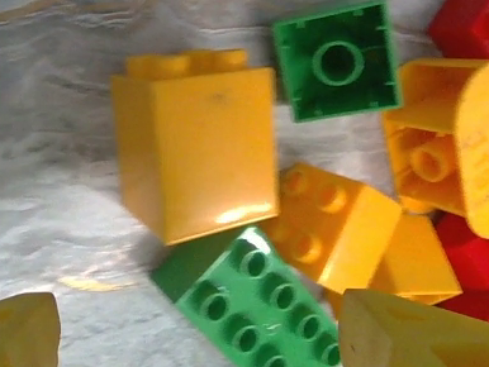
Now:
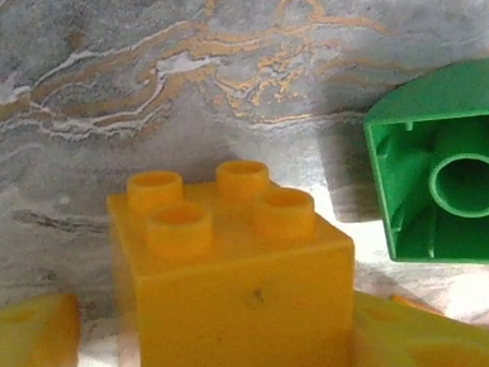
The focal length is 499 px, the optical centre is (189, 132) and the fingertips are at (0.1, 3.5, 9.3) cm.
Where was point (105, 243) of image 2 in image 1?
[105, 104]
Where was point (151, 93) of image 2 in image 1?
[138, 0]
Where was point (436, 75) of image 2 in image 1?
[316, 5]
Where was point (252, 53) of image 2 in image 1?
out of view
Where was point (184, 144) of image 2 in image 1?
[159, 37]
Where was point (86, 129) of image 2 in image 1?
[96, 21]
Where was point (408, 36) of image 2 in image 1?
out of view
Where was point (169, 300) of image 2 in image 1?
[167, 97]
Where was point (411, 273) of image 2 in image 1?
[309, 148]
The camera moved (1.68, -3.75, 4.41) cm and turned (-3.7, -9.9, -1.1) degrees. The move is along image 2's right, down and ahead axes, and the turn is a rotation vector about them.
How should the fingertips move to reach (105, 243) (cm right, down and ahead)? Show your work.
In image 1: (105, 104)
Lens distortion: small
Without the rotation = (105, 104) rotated by (3.7, 9.9, 1.1) degrees = (193, 71)
Parallax in y = 71 − 243 = -172 px
Pixels from centre = 71 − 132 = -61 px
Depth = (focal length × move down − pixels from centre × move ahead) ÷ parallax = (499 × (-3.75) − (-61) × 4.41) ÷ (-172) = (-1871.25 − (-269.01)) ÷ (-172) = -1602.24 ÷ (-172) = 9.3 cm
Right of the camera = (x − centre x) × depth ÷ focal length = (105 − 189) × 9.3 ÷ 499 = -1.6 cm
Down from the camera = (y − centre y) × depth ÷ focal length = (243 − 132) × 9.3 ÷ 499 = 2.1 cm
Offset = (right, down, depth) − fingertips = (-1.6, 2.1, 9.3) − (0.1, 3.5, 9.3) = (-1.7, -1.4, 0.0) cm
Would the fingertips close on that exact spot? maybe
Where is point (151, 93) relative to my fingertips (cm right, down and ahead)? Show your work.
In image 1: (138, 0)
Lens distortion: small
Without the rotation = (138, 0) rotated by (3.7, 9.9, 1.1) degrees = (227, -35)
Parallax in y = -35 − 93 = -128 px
Pixels from centre = -35 − 132 = -167 px
Depth = (focal length × move down − pixels from centre × move ahead) ÷ parallax = (499 × (-3.75) − (-167) × 4.41) ÷ (-128) = (-1871.25 − (-736.47)) ÷ (-128) = -1134.78 ÷ (-128) = 8.9 cm
Right of the camera = (x − centre x) × depth ÷ focal length = (151 − 189) × 8.9 ÷ 499 = -0.7 cm
Down from the camera = (y − centre y) × depth ÷ focal length = (93 − 132) × 8.9 ÷ 499 = -0.7 cm
Offset = (right, down, depth) − fingertips = (-0.7, -0.7, 8.9) − (0.1, 3.5, 9.3) = (-0.8, -4.2, -0.4) cm
Would the fingertips close on that exact spot? no
